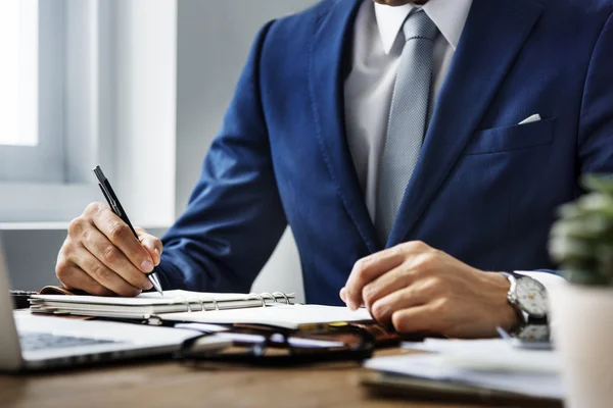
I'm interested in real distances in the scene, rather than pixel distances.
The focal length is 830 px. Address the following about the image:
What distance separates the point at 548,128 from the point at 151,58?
102 centimetres

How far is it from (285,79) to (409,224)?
0.47m

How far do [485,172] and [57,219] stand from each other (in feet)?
3.66

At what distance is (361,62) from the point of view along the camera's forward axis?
1.65 m

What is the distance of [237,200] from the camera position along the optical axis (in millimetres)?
1734

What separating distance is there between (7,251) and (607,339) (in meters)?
1.47

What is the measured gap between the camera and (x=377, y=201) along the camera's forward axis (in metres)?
1.55

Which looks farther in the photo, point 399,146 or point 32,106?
point 32,106

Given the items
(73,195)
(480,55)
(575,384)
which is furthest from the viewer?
(73,195)

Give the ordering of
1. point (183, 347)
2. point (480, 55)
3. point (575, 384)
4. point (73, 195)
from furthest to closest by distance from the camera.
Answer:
point (73, 195) → point (480, 55) → point (183, 347) → point (575, 384)

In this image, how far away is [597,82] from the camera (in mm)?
1429

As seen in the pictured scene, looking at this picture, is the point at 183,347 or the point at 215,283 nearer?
the point at 183,347

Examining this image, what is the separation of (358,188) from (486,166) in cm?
23

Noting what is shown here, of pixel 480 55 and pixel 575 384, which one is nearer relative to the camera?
pixel 575 384

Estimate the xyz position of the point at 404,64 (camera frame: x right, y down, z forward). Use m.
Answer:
(0.18, -0.26, 1.54)

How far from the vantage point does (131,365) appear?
0.70m

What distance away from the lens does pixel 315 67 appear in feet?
5.46

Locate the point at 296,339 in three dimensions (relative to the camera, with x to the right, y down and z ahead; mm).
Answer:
(-9, 129, 788)

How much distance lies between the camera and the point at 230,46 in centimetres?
213

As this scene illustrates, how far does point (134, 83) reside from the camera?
207 cm

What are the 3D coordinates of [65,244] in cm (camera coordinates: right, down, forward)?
(-38, 6, 130)

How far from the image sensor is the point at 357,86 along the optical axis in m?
1.64

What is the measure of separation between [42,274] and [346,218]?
66 cm
